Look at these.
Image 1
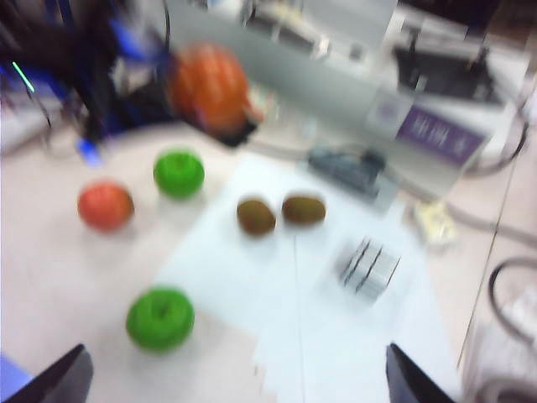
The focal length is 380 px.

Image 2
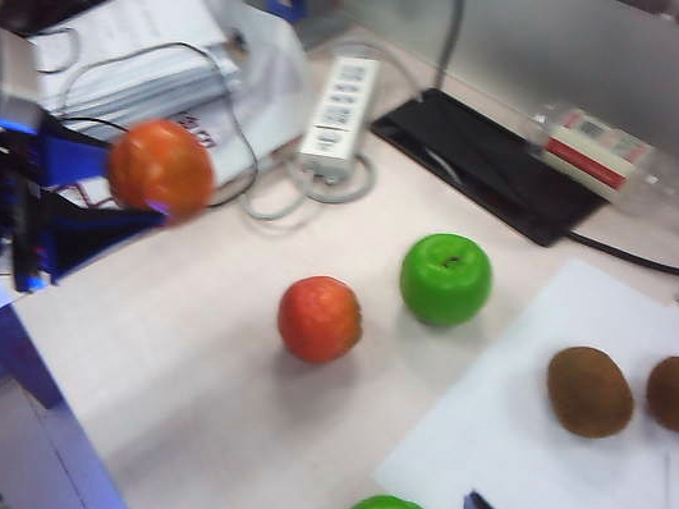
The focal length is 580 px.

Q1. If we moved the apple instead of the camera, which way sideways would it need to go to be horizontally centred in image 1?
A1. Right.

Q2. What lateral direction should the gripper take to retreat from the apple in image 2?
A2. Left.

